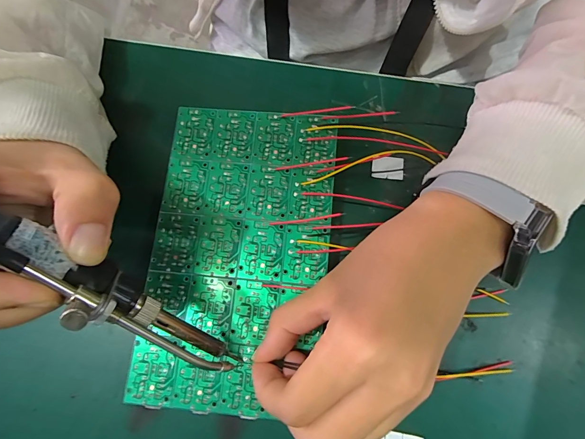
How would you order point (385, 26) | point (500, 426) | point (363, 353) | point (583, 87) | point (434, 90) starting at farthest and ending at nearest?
point (385, 26)
point (434, 90)
point (500, 426)
point (583, 87)
point (363, 353)

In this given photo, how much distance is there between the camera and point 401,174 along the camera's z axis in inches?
8.23

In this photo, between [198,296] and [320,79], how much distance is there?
0.166m

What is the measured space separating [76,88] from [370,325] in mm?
199

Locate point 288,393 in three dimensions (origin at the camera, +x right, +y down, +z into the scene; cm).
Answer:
(-0.2, 6.9, 13.0)

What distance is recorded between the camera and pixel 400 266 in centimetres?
13.6

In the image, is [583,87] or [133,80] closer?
[583,87]

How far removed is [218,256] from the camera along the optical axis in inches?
7.53

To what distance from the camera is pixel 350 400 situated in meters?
0.124

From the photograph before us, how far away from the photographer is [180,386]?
6.92 inches

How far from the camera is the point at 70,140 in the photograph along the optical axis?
0.156 meters

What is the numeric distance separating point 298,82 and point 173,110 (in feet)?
0.295

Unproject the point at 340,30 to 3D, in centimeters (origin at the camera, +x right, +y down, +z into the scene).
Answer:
(4.4, -17.5, 30.2)

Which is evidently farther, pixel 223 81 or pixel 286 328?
pixel 223 81

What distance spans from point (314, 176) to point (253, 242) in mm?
54

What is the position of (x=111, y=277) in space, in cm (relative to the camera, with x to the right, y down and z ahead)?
(-7.0, 2.2, 12.8)

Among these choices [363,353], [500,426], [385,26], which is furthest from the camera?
[385,26]

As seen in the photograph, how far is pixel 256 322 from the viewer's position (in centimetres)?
18.2

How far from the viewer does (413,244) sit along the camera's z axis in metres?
0.142

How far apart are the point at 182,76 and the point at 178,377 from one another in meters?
0.200

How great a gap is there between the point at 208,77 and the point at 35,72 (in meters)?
0.102

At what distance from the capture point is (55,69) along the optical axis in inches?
6.90

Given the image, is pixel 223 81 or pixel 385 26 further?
pixel 385 26
